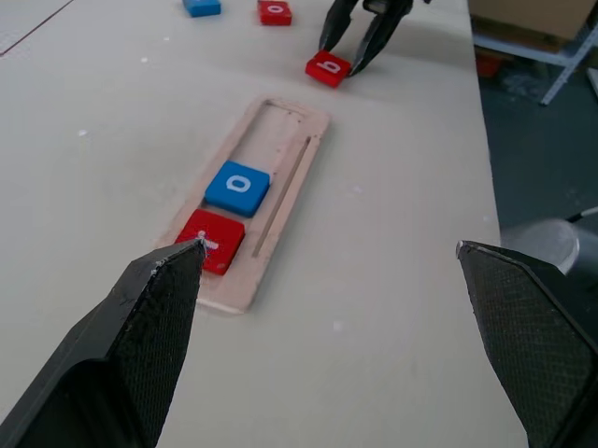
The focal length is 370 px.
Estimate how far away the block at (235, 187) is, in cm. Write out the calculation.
Actual size: about 3.3 cm
Edges: (213, 180), (263, 197)
Apparent size = sqrt((263 - 213)^2 + (197 - 180)^2) = 53 px
Depth = focal length * actual size / apparent size = 370 * 3.3 / 53 = 23.0 cm
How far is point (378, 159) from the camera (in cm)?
27.5
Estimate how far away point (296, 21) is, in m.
0.371
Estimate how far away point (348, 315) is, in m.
0.202
